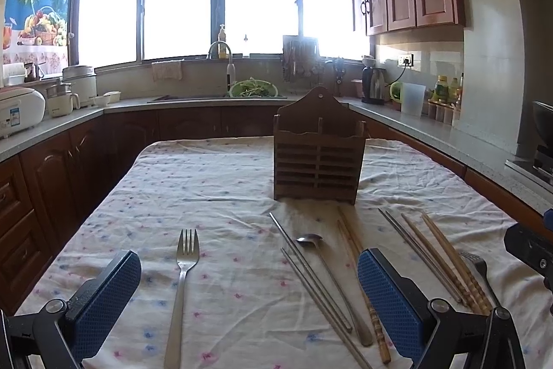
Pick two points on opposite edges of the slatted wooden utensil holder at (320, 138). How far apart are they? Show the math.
Actual size ≈ 14.5 cm
Edge pixels: (273, 141), (364, 147)
Apparent size = sqrt((364 - 273)^2 + (147 - 141)^2) = 91 px
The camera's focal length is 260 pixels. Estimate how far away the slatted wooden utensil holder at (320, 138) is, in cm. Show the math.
Depth = focal length * actual size / apparent size = 260 * 14.5 / 91 = 41.4 cm
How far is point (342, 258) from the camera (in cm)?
29.6
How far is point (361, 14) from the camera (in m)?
1.522
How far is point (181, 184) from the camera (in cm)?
49.8
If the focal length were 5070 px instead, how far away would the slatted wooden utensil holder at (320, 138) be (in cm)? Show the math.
Depth = focal length * actual size / apparent size = 5070 * 14.5 / 91 = 807.9 cm
